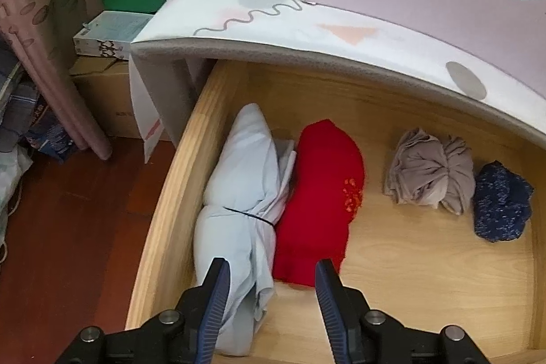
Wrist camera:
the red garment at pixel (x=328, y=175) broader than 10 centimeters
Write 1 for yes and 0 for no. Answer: 0
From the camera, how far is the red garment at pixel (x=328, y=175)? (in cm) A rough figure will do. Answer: 18
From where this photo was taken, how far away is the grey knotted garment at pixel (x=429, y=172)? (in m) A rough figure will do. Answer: 0.20
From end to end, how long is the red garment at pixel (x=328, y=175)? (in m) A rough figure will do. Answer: 0.11
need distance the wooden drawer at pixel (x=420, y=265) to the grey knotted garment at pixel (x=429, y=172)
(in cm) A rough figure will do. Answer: 8
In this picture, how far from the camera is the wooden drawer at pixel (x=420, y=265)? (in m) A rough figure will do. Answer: 0.21
